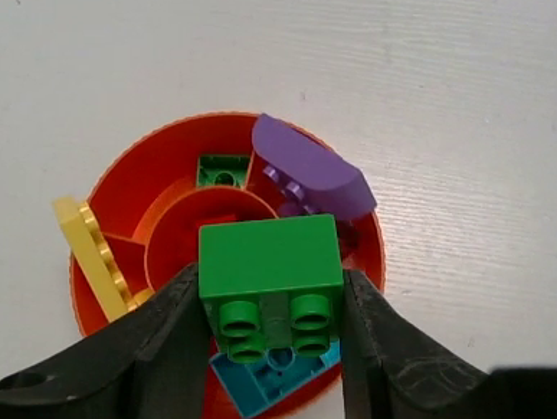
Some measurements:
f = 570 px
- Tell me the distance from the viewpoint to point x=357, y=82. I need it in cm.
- 38.0 cm
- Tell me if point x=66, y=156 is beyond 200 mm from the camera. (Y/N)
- Y
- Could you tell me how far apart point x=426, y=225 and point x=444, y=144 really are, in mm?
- 55 mm
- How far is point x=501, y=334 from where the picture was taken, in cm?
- 34.0 cm
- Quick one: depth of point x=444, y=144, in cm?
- 36.7 cm
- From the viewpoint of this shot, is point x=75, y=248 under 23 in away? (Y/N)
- Y
